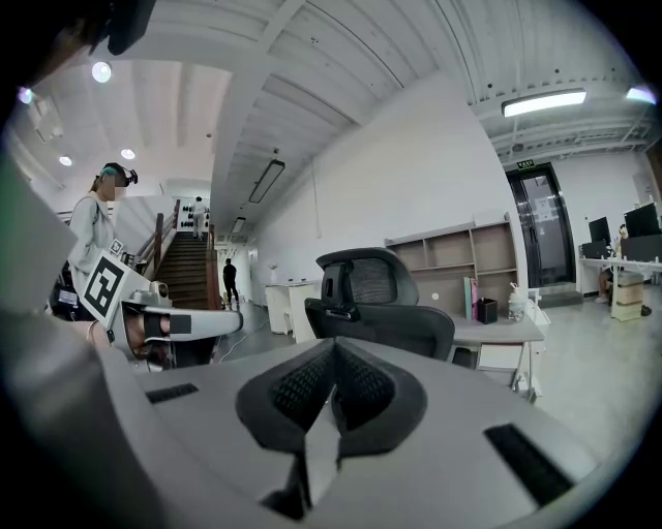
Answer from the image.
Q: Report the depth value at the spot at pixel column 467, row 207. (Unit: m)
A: ~0.884 meters
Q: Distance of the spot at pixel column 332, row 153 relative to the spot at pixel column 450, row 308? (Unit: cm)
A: ~215.5 centimeters
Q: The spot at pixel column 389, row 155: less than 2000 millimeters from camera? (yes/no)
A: Yes
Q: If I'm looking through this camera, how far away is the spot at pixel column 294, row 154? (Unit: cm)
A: ~202.6 centimeters
